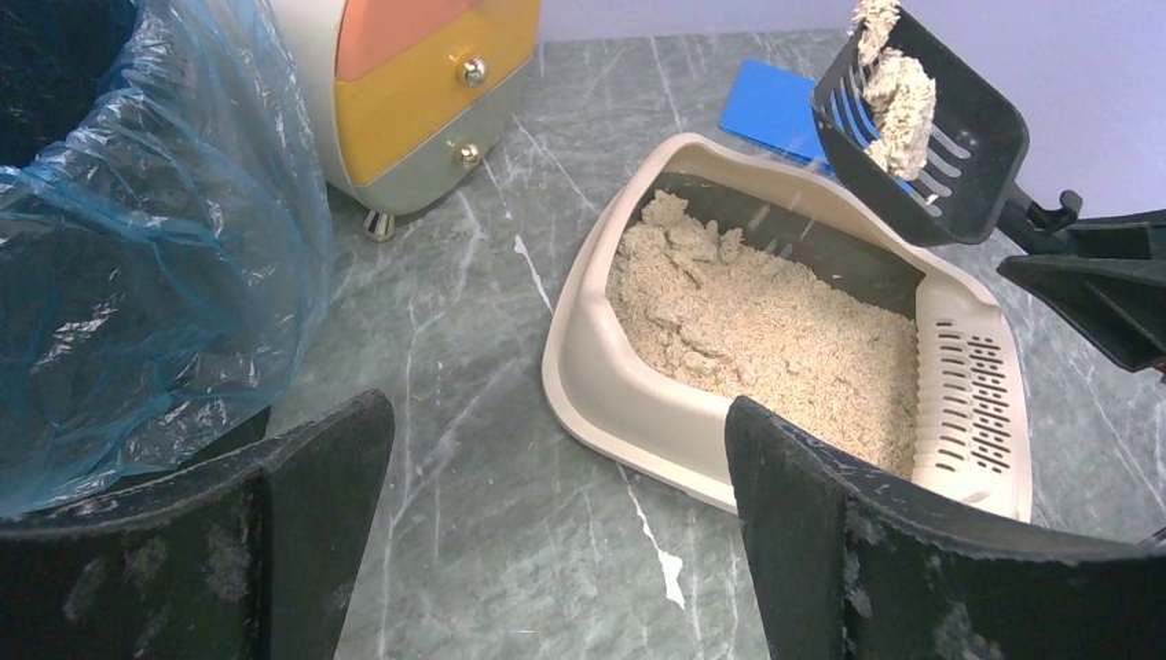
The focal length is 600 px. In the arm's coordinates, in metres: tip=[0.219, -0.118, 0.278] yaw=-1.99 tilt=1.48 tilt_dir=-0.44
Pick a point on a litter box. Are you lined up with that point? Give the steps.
Litter box: pixel (633, 413)
Where the gripper would land if lowered straight down: (479, 597)
Error right in the image ≈ 0.082 m
Error up in the image ≈ 0.101 m
Image right, in the arm's axes = (cos(yaw), sin(yaw)) = (cos(-1.99), sin(-1.99)) = (-0.407, -0.913)
Image up, in the arm's axes = (-sin(yaw), cos(yaw)) = (0.913, -0.407)
Move = error right × image right + error up × image up = 0.082 × (-0.407, -0.913) + 0.101 × (0.913, -0.407) = (0.059, -0.116) m
Target = tip + move = (0.219, -0.118) + (0.059, -0.116) = (0.278, -0.234) m
Distance to move = √(0.059² + (-0.116)²) = 0.130 m
Lined up (within 0.02 m)? 0.130 ≥ 0.02, so no
